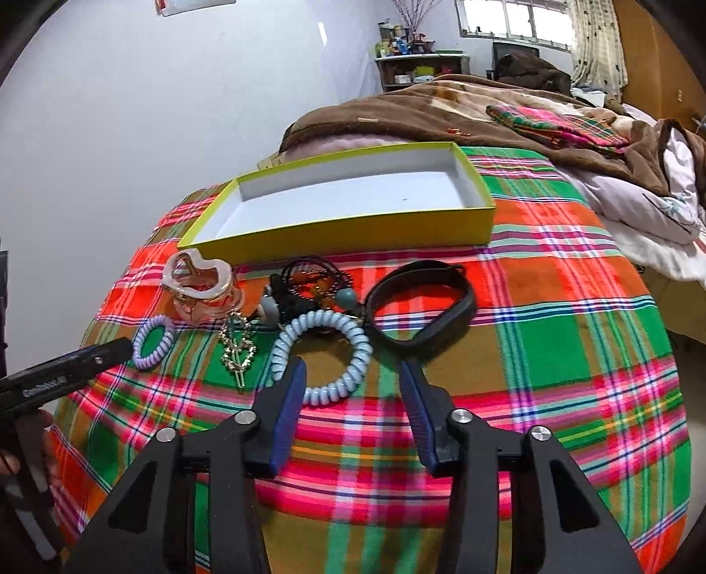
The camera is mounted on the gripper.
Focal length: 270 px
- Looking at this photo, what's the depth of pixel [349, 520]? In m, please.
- approx. 0.088 m
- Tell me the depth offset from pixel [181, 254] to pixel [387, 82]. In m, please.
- approx. 1.656 m
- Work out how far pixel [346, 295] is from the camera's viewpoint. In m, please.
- approx. 0.156 m
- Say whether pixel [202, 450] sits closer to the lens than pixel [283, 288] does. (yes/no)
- yes
